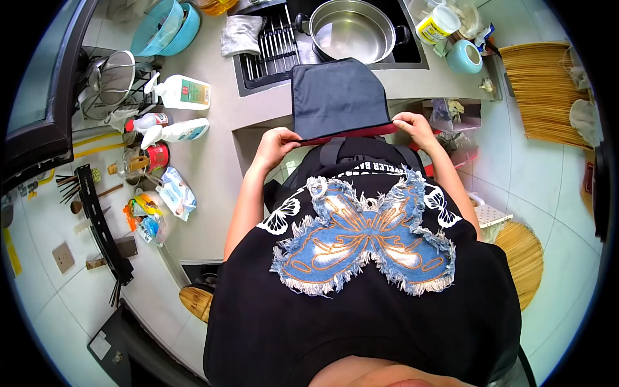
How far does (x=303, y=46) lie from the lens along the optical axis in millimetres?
823

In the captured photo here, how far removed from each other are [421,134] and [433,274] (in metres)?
0.367

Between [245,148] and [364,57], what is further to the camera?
[245,148]

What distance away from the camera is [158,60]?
1.682ft

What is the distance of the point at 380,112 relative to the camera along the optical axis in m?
0.550

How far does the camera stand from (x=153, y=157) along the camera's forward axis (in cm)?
56.4

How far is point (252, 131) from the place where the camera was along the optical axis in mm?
829

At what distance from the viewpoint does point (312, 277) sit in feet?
0.556

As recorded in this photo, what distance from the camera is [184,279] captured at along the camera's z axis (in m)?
0.874

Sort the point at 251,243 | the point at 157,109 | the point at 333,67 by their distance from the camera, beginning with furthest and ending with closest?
the point at 157,109 → the point at 333,67 → the point at 251,243

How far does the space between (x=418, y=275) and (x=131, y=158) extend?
883mm

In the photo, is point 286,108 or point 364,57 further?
point 364,57

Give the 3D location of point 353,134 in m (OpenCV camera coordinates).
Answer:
(0.121, -0.146, 0.486)

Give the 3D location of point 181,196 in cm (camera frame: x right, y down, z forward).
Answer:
(-48.4, 2.0, 65.9)

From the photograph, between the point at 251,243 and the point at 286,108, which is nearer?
the point at 251,243

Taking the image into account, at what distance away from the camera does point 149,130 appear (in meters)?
0.391

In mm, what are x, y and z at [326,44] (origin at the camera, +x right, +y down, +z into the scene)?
(90, -637, 687)

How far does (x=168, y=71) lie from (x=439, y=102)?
1.113 m

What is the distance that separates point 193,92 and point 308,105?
14.49 inches

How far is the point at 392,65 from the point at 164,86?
27.54 inches

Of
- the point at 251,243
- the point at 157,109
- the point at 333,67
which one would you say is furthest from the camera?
the point at 157,109

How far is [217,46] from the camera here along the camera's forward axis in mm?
525

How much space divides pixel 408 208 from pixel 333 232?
8.2 centimetres
